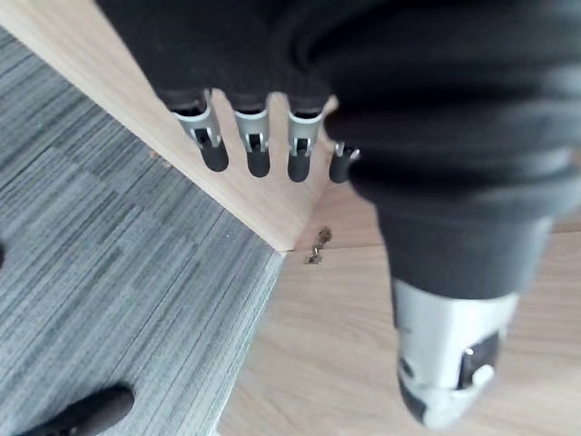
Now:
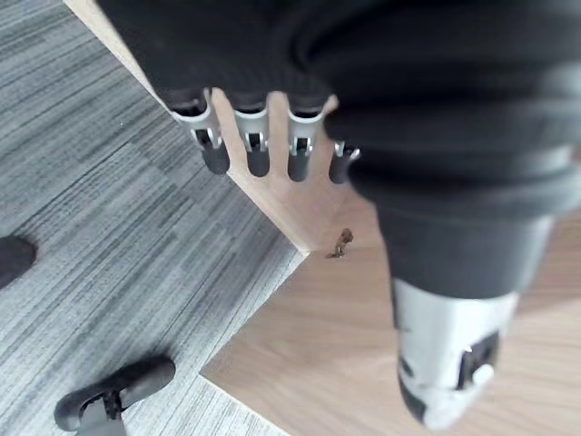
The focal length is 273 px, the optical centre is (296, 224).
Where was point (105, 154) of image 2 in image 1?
[22, 165]
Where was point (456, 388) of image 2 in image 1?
on the gripper
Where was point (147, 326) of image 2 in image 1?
[96, 356]
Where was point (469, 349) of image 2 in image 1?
on the gripper
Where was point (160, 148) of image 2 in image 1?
[92, 149]
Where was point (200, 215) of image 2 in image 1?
[151, 224]
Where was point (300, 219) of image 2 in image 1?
[273, 216]
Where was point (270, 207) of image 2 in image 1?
[237, 206]
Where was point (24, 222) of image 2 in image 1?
out of view
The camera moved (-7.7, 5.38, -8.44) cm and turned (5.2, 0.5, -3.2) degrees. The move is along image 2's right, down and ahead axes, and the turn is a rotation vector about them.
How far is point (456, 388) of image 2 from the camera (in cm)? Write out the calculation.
In image 1: it moves with the camera, so can't triangulate
Estimated depth: about 7.3 cm
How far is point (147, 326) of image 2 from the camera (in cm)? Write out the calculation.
In image 1: (96, 356)
Lens distortion: small
With the camera's turn undone = (96, 356) rotated by (-5.2, -0.5, 3.2) degrees = (74, 377)
Parallax in x = 74 - 147 = -73 px
Pixels from centre = 74 - 296 = -222 px
Depth = (focal length * move right - pixels from centre * move ahead) / parallax = (273 * (-7.7) - (-222) * (-8.44)) / (-73) = (-2102.1 - 1873.68) / (-73) = -3975.78 / (-73) = 54.5 cm
